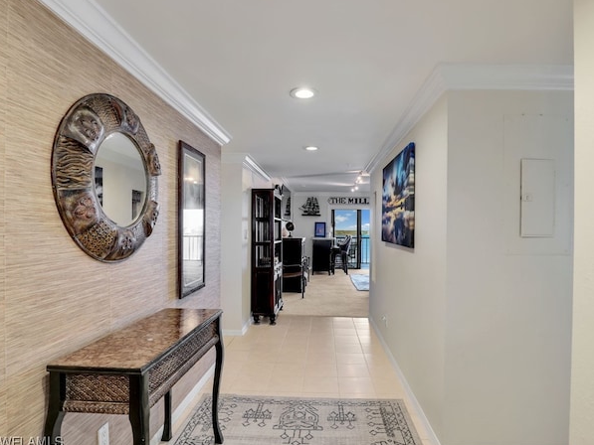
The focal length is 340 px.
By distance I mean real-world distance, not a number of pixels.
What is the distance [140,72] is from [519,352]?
2.78 m

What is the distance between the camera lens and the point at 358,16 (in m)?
1.48

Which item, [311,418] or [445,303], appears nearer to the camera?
[445,303]

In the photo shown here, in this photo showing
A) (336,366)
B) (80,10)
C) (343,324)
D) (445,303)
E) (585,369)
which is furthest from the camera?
(343,324)

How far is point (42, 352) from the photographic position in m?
1.34

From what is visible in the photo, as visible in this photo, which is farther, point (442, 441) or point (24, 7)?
point (442, 441)

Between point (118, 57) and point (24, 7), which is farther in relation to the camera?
point (118, 57)

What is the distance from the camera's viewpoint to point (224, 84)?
225cm

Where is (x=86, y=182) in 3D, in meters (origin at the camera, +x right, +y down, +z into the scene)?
(-0.93, -0.18, 1.51)

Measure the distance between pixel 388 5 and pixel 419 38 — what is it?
327 mm

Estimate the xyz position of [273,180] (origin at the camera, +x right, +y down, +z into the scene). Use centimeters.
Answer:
(-49, -88, 705)

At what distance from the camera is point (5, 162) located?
1.17 m

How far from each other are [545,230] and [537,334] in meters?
0.63

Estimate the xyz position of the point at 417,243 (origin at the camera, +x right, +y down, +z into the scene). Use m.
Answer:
(0.94, 0.17, 2.63)

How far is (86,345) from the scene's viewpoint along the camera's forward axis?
61.5 inches

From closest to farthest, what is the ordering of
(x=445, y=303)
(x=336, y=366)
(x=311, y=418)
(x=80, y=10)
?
(x=80, y=10), (x=445, y=303), (x=311, y=418), (x=336, y=366)

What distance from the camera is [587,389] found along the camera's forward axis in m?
1.11

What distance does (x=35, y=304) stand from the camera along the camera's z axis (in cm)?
130

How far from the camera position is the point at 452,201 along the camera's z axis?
6.71 feet

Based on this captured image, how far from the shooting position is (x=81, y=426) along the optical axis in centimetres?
157

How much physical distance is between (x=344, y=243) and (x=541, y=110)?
8289 mm

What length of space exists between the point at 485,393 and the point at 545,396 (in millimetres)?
364

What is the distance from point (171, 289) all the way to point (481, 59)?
2444 mm
